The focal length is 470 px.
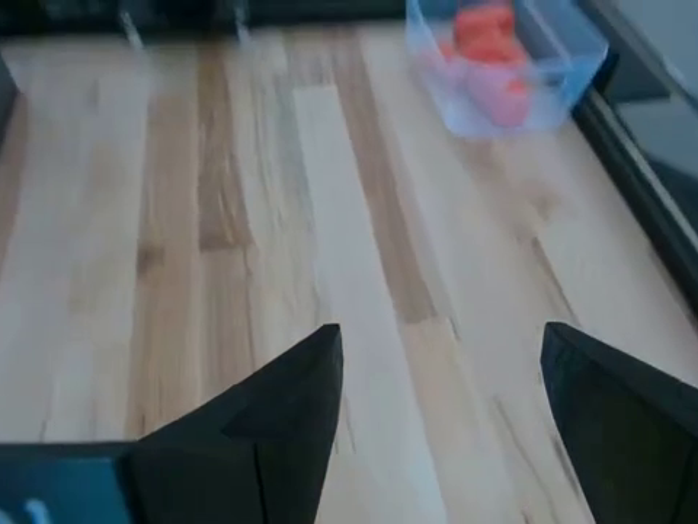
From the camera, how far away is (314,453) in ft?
0.28

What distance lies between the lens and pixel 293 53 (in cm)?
50.2

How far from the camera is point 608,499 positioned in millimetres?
74

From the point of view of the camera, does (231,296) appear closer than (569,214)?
Yes

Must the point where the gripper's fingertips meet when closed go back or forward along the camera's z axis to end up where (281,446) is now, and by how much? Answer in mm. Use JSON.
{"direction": "back", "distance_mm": 39}

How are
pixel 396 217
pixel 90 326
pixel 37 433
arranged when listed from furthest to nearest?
pixel 396 217
pixel 90 326
pixel 37 433

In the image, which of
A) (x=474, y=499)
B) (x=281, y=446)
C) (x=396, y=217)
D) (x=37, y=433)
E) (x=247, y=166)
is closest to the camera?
(x=281, y=446)

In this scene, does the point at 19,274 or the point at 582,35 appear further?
the point at 582,35

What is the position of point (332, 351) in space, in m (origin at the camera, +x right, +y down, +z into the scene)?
(-0.003, 0.017, 0.093)

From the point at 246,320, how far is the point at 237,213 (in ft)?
0.31

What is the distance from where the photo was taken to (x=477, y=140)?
0.43 meters

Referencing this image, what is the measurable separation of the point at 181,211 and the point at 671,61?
2.45m

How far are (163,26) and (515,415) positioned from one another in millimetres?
497

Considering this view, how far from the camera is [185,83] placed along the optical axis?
0.47 m

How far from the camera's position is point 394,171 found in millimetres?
410

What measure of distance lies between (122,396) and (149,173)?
0.19 metres

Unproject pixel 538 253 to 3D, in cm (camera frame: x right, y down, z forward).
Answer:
(15.1, -0.6, 36.2)

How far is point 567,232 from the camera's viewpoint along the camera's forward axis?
37.4cm

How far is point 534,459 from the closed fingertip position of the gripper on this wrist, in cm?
21.9

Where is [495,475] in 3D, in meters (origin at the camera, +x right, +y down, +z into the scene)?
(0.088, 0.128, 0.273)

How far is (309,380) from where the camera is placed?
0.08 metres

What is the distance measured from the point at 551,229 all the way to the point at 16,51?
533mm

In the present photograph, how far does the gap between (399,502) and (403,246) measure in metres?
0.18

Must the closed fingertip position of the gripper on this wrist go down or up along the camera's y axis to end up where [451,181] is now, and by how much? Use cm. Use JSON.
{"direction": "up", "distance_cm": 9.0}

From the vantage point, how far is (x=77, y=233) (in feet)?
1.21

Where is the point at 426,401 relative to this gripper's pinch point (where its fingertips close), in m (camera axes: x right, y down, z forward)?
(0.029, 0.070, 0.191)
